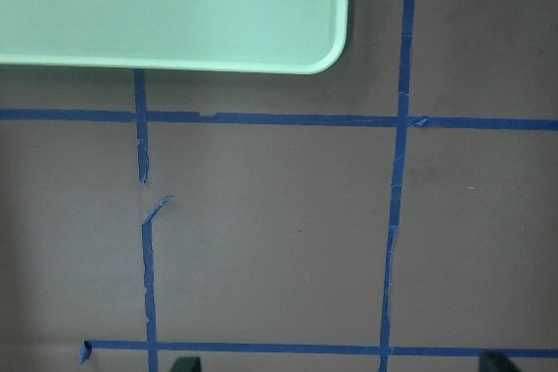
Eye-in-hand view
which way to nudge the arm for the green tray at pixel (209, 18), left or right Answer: I'd say left.
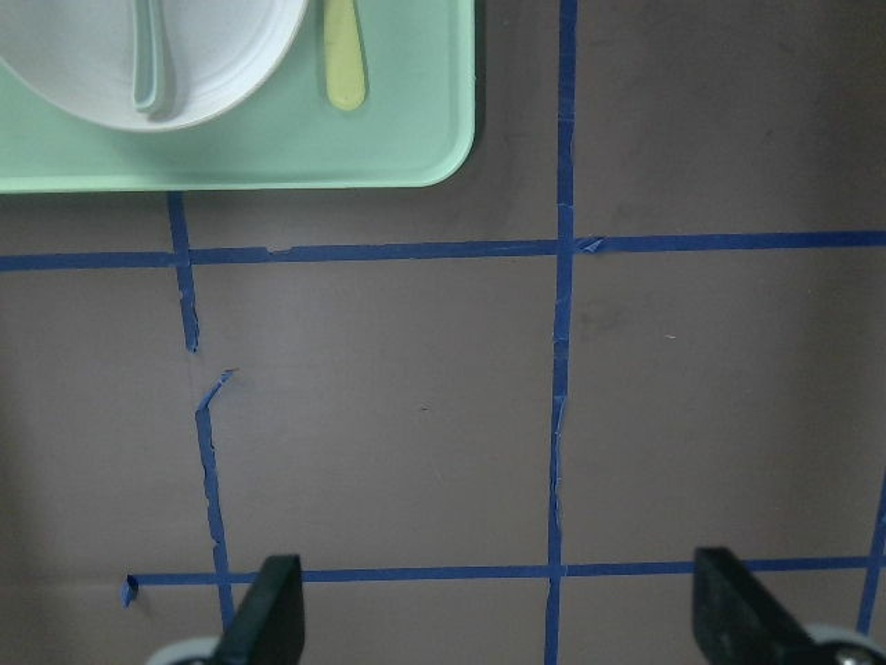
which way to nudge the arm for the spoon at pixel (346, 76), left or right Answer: I'd say left.
